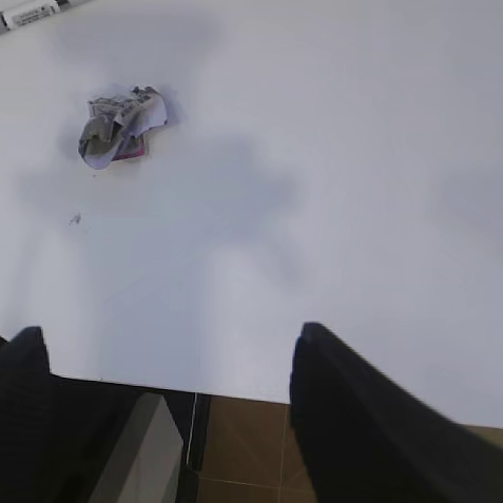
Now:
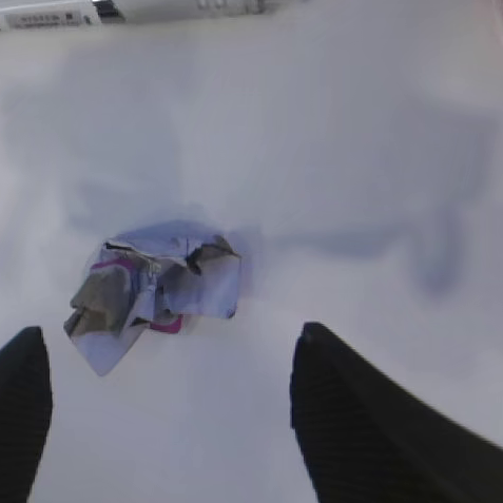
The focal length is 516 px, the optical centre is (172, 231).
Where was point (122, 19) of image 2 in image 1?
[69, 3]
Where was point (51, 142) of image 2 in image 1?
[48, 79]
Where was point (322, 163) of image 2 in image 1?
[189, 42]
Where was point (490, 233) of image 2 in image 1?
[281, 47]
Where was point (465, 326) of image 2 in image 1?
[289, 97]
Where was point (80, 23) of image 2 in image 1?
[49, 12]
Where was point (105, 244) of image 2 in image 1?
[90, 103]
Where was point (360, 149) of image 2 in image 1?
[204, 29]
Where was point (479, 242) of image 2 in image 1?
[277, 53]
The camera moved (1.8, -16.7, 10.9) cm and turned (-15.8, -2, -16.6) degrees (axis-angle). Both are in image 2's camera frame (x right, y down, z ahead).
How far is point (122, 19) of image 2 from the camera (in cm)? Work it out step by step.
Match in image 1: (69, 3)
Lens distortion: small
Without the rotation = (69, 3) rotated by (15.8, 2, 16.6) degrees = (175, -216)
Shift in y = -216 - 19 = -235 px
Pixels from centre = -216 - 231 = -447 px
Depth = (focal length · move down - pixels from centre · move ahead) / shift = (516 · (-16.7) - (-447) · 10.9) / (-235) = (-8617.2 - (-4872.3)) / (-235) = -3744.9 / (-235) = 15.9 cm
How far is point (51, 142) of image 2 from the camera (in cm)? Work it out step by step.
Match in image 1: (48, 79)
Lens distortion: small
Without the rotation = (48, 79) rotated by (15.8, 2, 16.6) degrees = (128, -123)
Shift in y = -123 - 142 = -265 px
Pixels from centre = -123 - 231 = -354 px
Depth = (focal length · move down - pixels from centre · move ahead) / shift = (516 · (-16.7) - (-354) · 10.9) / (-265) = (-8617.2 - (-3858.6)) / (-265) = -4758.6 / (-265) = 18.0 cm
